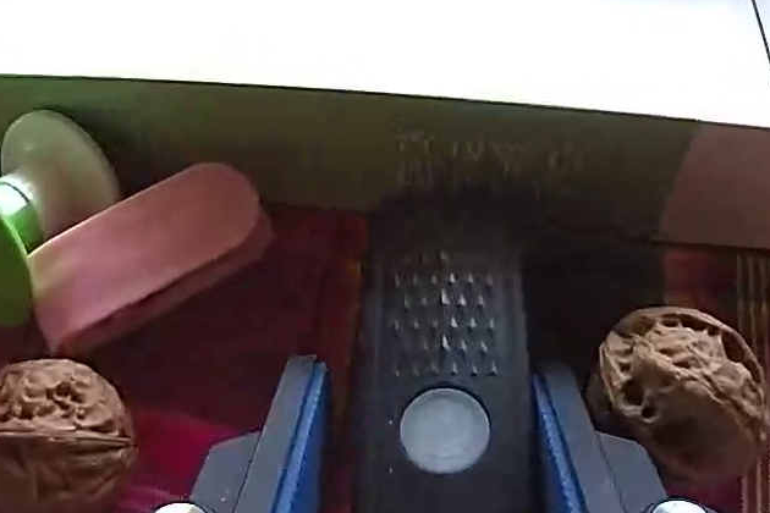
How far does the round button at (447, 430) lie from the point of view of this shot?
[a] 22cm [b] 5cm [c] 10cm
c
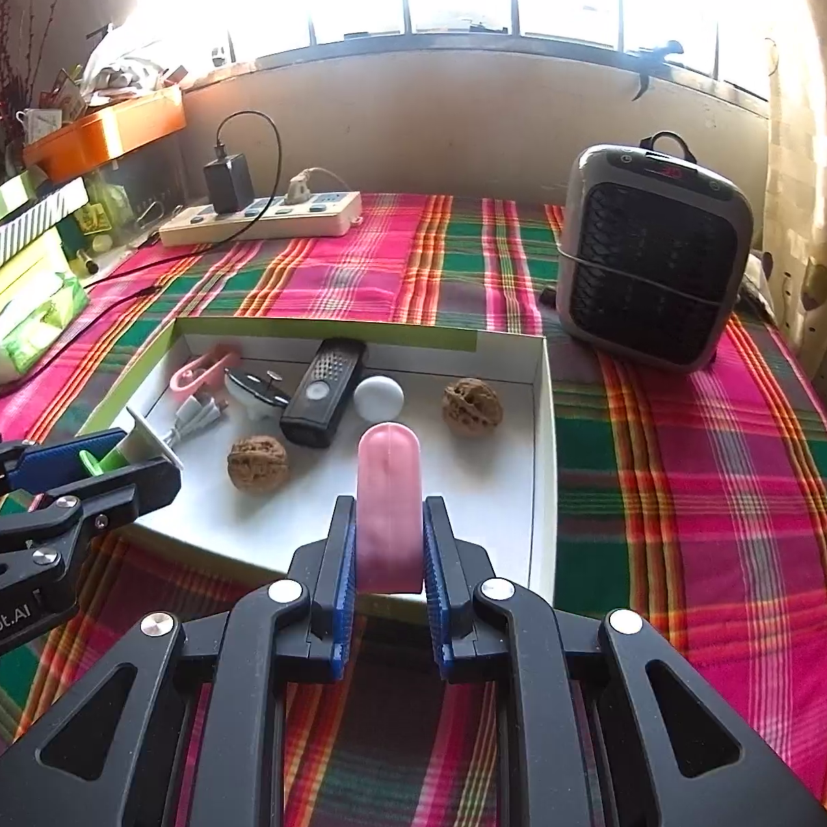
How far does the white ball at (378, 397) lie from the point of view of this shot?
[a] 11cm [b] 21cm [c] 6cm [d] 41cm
b
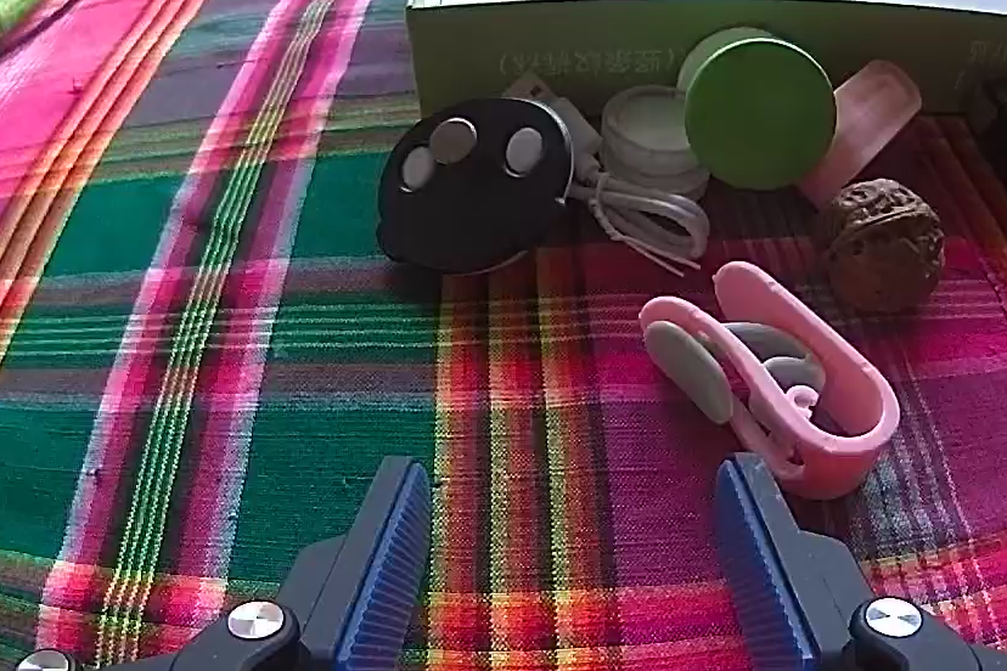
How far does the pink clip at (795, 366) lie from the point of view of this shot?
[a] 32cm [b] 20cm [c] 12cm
c
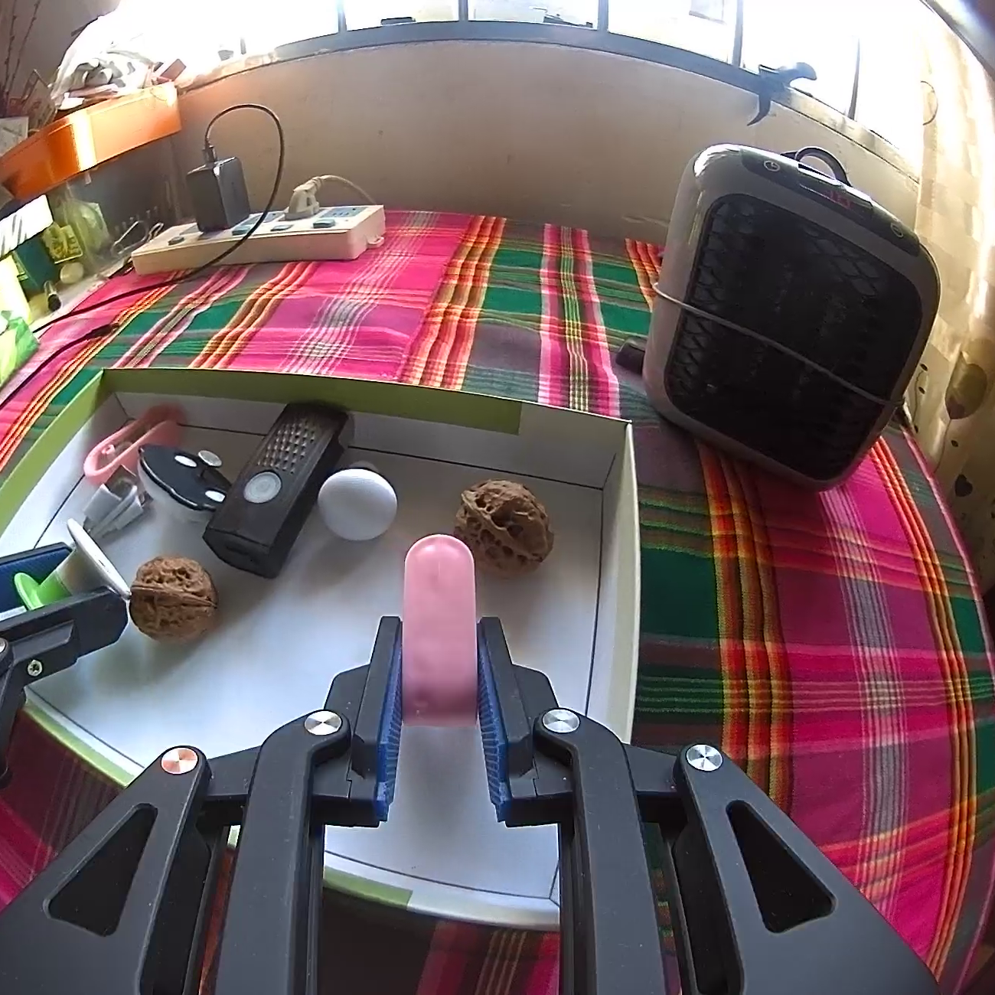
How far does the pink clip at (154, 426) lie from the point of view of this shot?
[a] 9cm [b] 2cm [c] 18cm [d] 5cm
c
